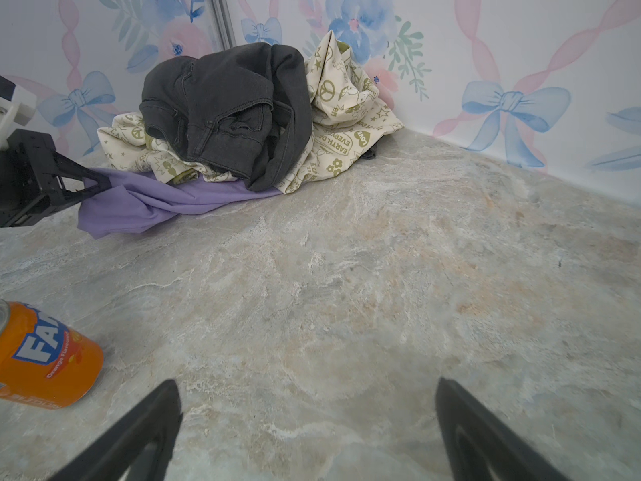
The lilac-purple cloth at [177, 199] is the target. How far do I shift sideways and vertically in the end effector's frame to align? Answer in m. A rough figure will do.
Left 0.19 metres, then down 0.05 metres
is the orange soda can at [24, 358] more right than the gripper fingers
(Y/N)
N
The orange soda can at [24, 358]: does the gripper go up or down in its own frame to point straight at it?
Down
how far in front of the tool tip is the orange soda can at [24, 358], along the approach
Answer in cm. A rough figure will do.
About 10 centimetres
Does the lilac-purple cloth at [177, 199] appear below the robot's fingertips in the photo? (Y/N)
N
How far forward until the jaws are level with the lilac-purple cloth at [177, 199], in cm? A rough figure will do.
About 33 centimetres
